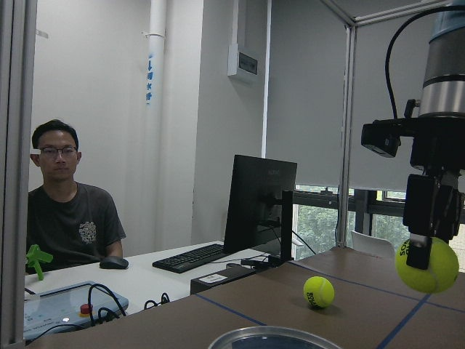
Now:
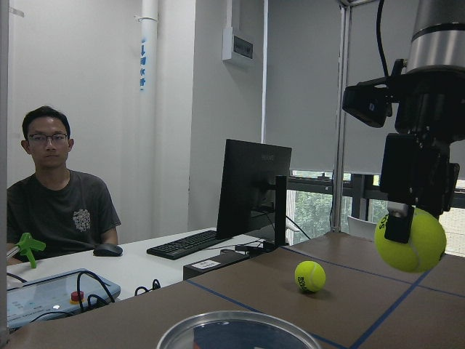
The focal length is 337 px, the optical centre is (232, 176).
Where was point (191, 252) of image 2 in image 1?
[197, 266]
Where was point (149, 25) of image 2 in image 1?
[156, 41]
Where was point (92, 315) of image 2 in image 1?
[104, 329]
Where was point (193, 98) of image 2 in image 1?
[198, 112]
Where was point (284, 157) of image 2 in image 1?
[290, 172]
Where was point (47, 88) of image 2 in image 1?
[55, 101]
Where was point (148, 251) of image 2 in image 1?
[154, 265]
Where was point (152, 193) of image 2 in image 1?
[156, 206]
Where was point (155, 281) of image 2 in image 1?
[163, 294]
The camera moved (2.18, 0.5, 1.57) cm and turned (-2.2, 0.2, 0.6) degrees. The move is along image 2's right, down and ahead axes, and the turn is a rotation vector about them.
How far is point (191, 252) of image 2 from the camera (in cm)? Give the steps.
Match in image 1: (197, 266)
Lens distortion: small
Corrected for the turn = (197, 266) rotated by (2.2, -0.2, -0.6) degrees = (197, 253)
Parallax in x = 197 - 191 = 6 px, too small to triangulate
Estimated depth: about 133.9 cm
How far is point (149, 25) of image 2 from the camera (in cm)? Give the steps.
Match in image 1: (156, 41)
Lens distortion: small
Corrected for the turn = (156, 41) rotated by (2.2, -0.2, -0.6) degrees = (152, 26)
Parallax in x = 152 - 149 = 3 px, too small to triangulate
Estimated depth: about 251.0 cm
